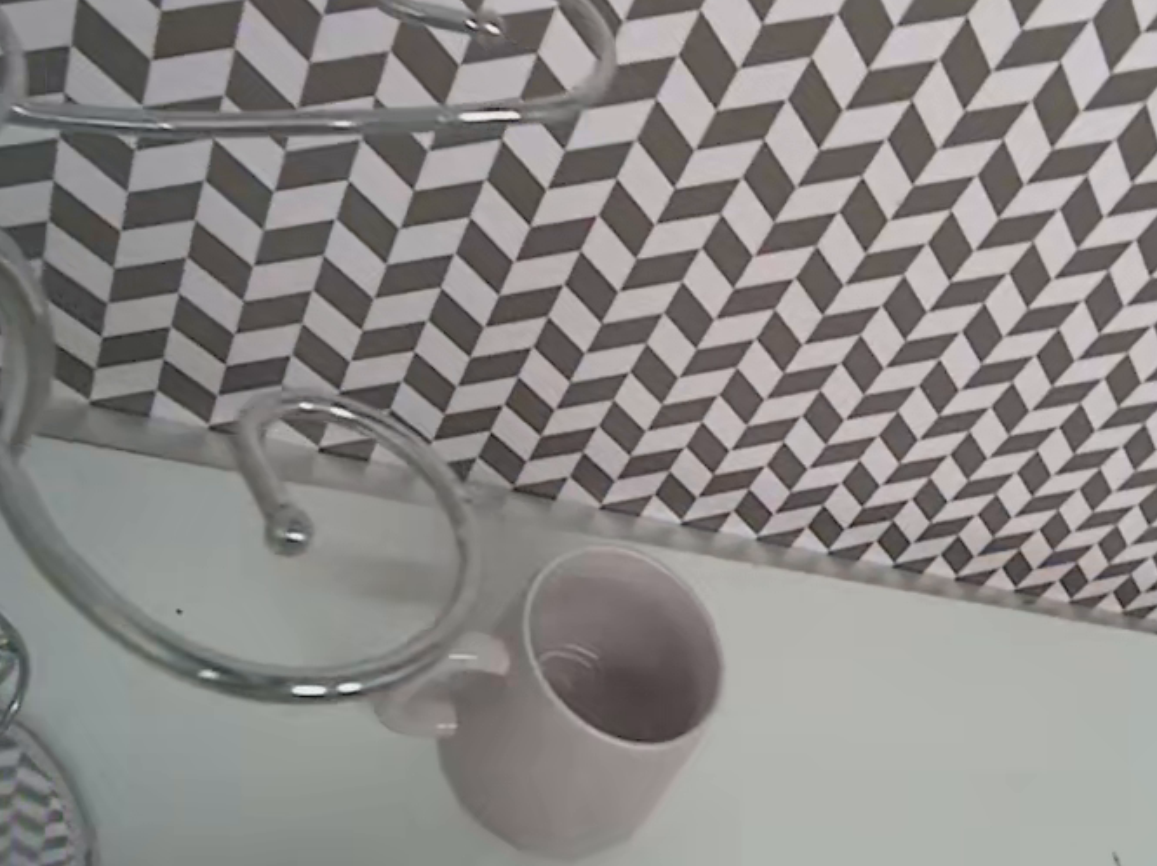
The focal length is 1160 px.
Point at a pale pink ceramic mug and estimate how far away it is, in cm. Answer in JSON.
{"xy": [566, 713], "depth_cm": 45.5}
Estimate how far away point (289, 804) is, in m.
0.476
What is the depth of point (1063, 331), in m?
0.615
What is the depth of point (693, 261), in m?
0.548
